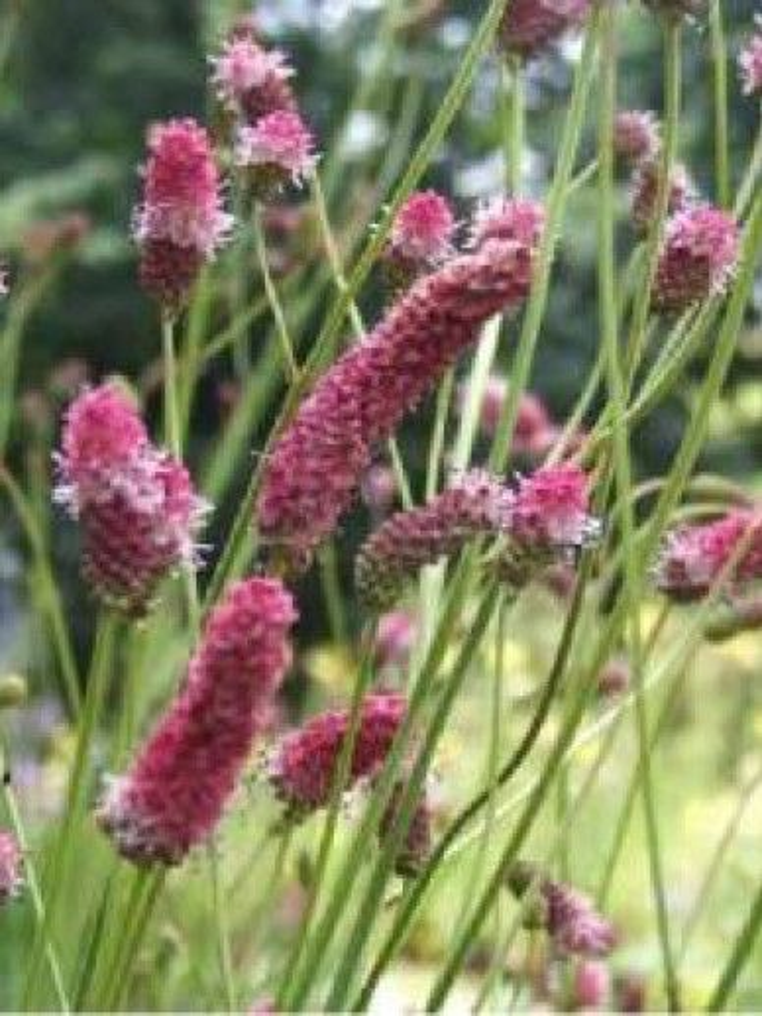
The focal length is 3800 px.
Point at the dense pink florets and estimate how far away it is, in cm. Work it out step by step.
Pixel: (380, 392)
Edges: (262, 533), (501, 242)
Size in the image = √((501 - 262)² + (533 - 242)²) = 377 px
True size ≈ 5.0 cm
Distance from the camera = focal length · true size / size in the image = 3800 · 5.0 / 377 = 50.4 cm
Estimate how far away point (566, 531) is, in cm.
53.6
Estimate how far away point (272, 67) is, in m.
0.629
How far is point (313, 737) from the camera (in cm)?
55.2
